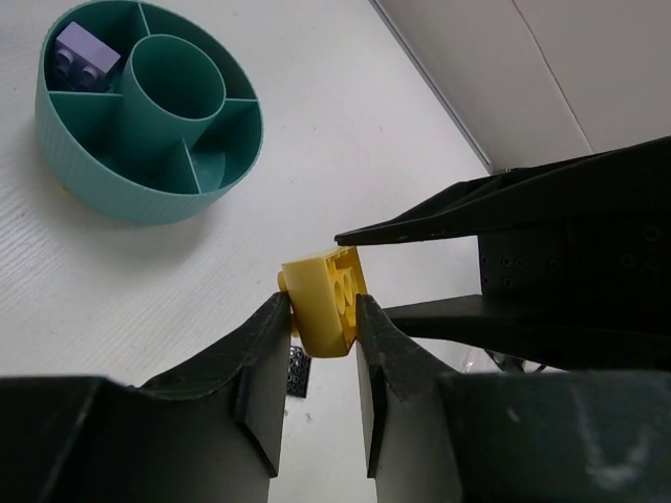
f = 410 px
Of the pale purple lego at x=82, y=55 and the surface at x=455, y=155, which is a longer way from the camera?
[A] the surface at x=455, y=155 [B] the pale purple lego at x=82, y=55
A

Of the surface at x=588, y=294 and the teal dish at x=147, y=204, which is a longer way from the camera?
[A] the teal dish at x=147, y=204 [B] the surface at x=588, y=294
A

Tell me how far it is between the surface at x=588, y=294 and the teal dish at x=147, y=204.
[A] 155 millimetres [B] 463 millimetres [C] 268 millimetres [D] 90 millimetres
C

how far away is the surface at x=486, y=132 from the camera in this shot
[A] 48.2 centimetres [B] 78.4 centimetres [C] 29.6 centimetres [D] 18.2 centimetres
B

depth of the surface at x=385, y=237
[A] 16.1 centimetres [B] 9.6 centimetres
A

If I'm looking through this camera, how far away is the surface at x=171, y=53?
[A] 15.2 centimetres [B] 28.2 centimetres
B

